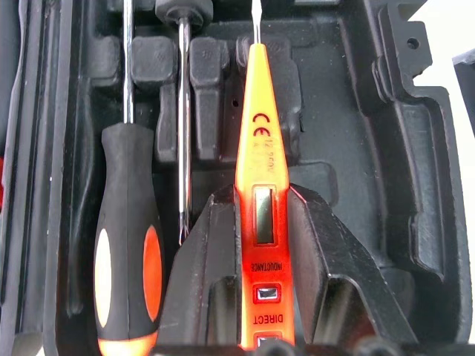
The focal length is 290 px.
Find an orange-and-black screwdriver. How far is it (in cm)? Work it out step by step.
Location: (261, 170)
Opposite edges: (236, 175), (288, 173)
Size in the image = √((288 - 236)² + (175 - 173)²) = 52 px
Actual size ≈ 1.6 cm
Depth = focal length · actual size / size in the image = 290 · 1.6 / 52 = 8.9 cm
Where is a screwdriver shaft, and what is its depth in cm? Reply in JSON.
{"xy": [183, 26], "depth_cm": 11.9}
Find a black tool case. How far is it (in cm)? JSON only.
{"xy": [368, 135], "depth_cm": 12.6}
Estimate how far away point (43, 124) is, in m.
0.102
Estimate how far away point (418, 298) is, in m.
0.106
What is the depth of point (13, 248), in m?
0.095
